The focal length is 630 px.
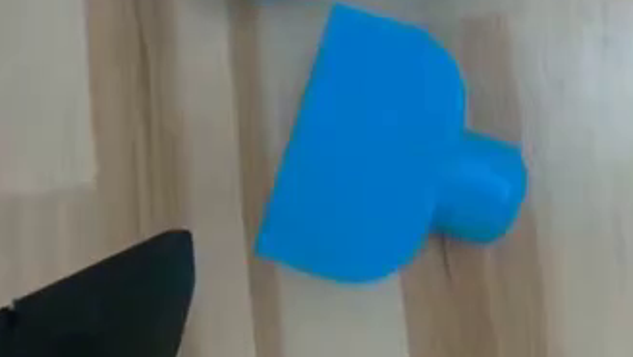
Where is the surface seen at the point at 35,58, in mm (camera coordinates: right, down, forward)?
(-85, -37, 196)

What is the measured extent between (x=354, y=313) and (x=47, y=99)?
0.368ft

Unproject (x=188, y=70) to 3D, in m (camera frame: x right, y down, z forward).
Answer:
(-0.038, -0.032, 0.188)

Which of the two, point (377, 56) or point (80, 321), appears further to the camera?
point (377, 56)

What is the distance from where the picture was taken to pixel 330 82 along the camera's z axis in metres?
0.15

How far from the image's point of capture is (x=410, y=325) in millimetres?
178

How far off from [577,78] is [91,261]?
0.15m

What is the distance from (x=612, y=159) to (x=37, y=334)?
0.496 ft

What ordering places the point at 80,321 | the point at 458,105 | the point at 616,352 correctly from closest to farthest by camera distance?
the point at 80,321, the point at 458,105, the point at 616,352

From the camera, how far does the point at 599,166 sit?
16.9 centimetres

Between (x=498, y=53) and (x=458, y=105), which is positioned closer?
(x=458, y=105)

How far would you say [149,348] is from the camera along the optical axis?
0.09 meters

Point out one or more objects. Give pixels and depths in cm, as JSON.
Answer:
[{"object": "round peg", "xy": [377, 168], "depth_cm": 14.8}]

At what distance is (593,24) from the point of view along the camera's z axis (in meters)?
0.17

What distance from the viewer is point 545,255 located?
0.565 feet

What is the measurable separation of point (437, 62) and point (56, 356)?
105mm

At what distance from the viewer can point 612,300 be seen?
0.17m

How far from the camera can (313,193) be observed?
150 millimetres
